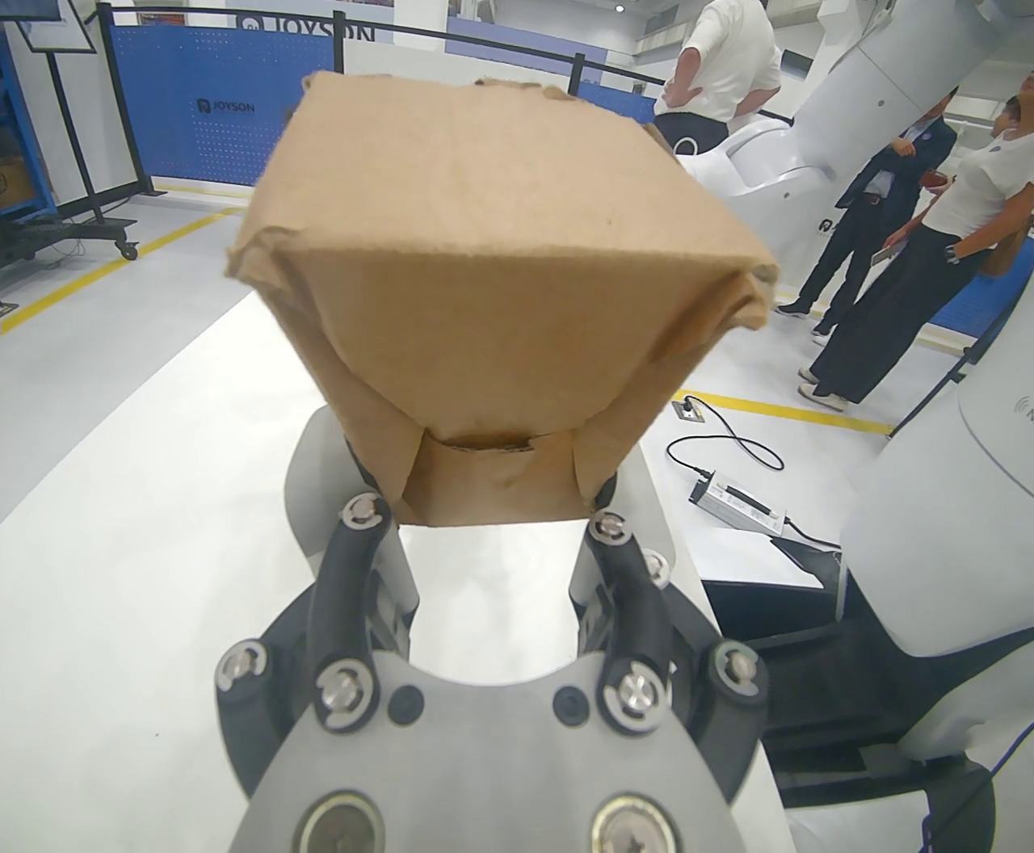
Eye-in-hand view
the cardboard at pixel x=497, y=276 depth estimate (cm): 5.1
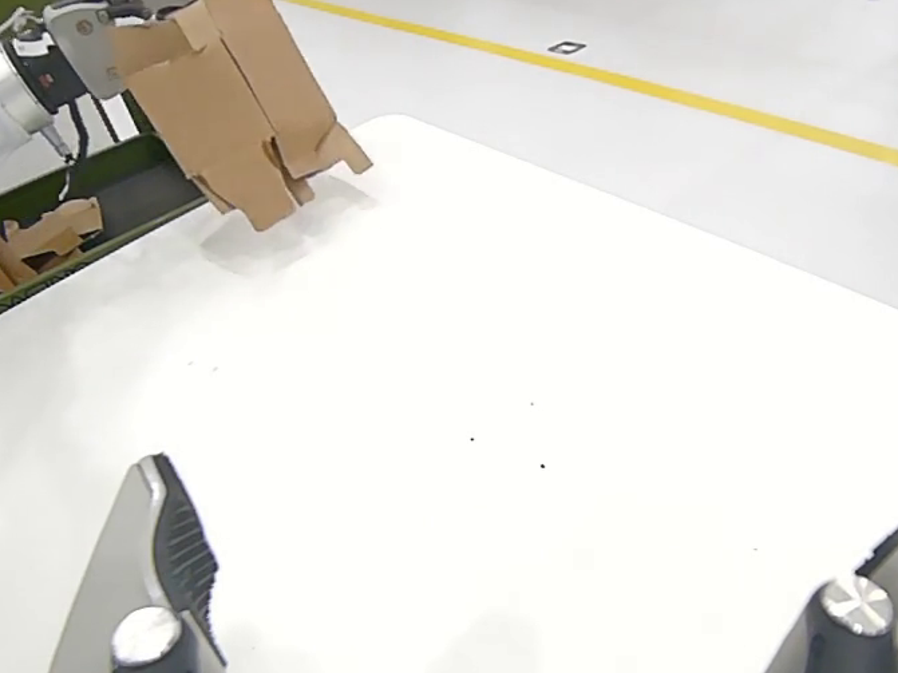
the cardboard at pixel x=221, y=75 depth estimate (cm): 49.3
